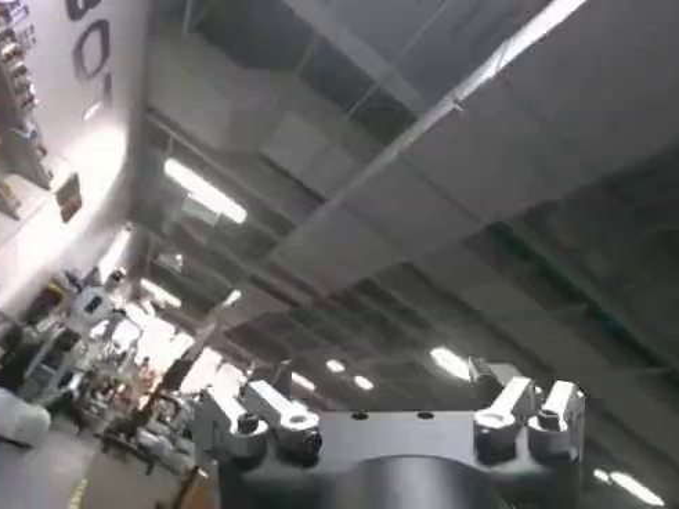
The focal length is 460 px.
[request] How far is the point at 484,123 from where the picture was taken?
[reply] ~3.1m
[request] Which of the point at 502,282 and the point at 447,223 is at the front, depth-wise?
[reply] The point at 447,223
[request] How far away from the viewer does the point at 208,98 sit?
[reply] ~5.8m
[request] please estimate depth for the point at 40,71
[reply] ~3.6m
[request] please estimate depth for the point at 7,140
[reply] ~3.4m
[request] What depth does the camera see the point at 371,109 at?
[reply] ~4.8m
